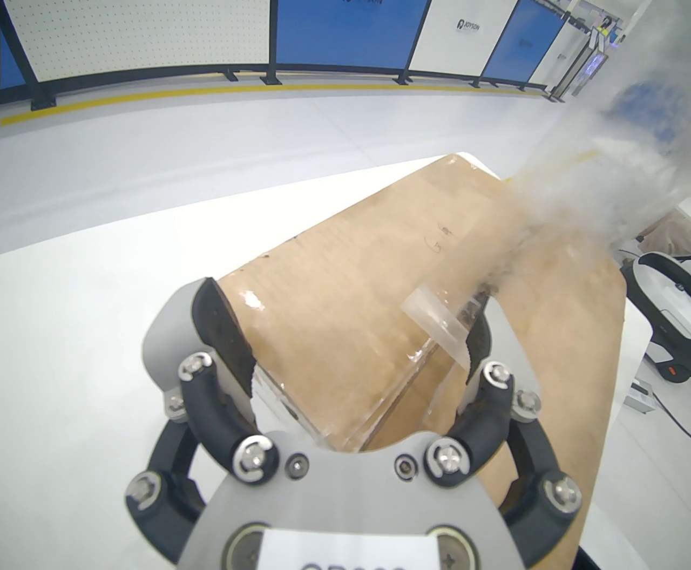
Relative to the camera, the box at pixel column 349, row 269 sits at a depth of 172 mm.
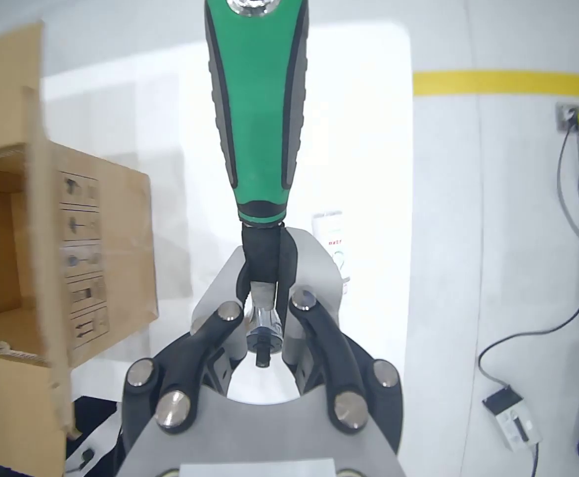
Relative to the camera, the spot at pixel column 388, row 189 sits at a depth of 337 mm.
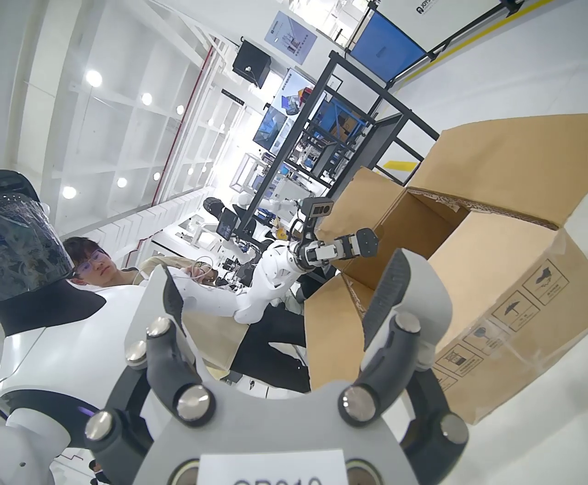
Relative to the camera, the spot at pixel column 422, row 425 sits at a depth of 65 mm.
